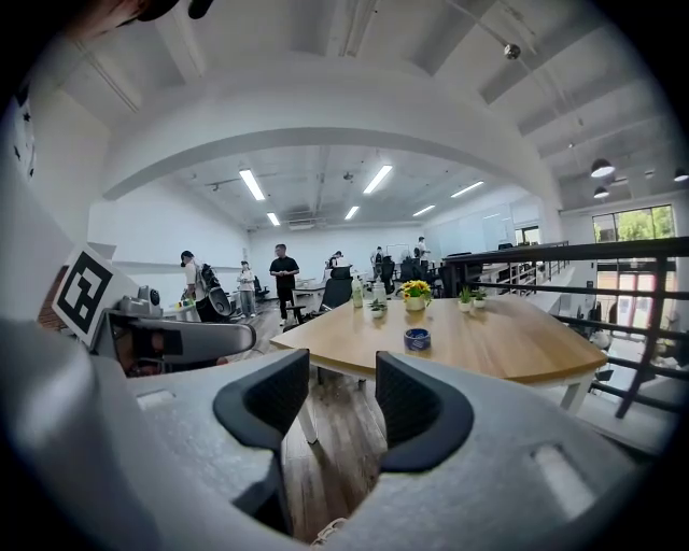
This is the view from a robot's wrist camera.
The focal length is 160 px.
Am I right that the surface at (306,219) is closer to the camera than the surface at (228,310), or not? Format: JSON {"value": false}
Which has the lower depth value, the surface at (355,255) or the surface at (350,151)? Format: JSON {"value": "surface at (350,151)"}
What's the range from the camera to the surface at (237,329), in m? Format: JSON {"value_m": 0.12}
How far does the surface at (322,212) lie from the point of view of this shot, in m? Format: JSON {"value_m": 5.88}
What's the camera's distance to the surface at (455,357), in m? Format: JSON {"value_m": 0.38}
